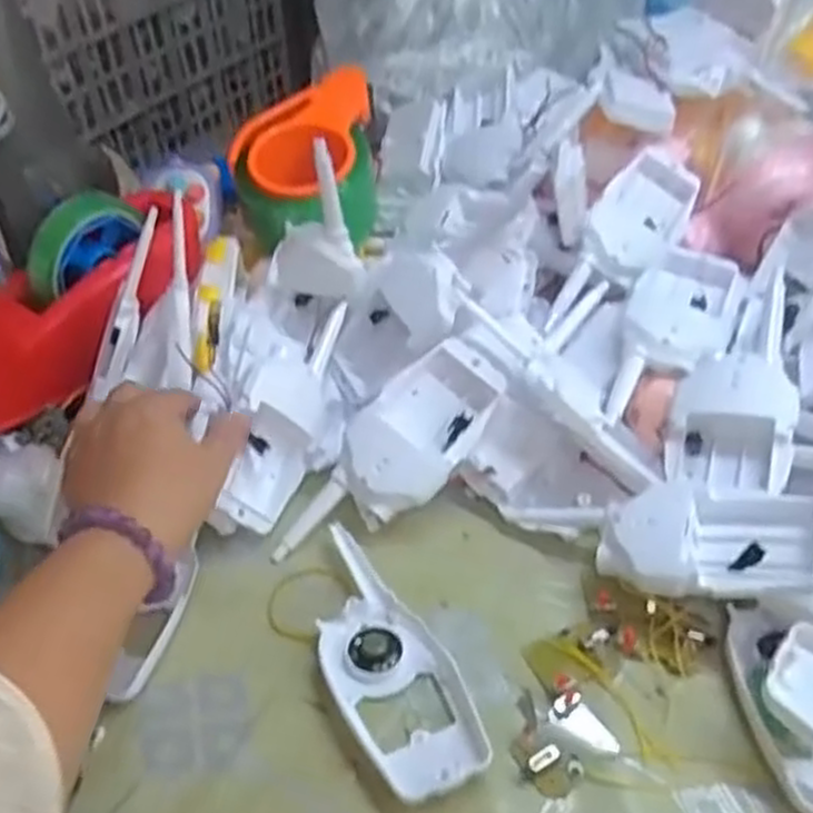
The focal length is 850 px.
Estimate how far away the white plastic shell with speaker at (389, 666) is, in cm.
43.7
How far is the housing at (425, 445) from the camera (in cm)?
49.5
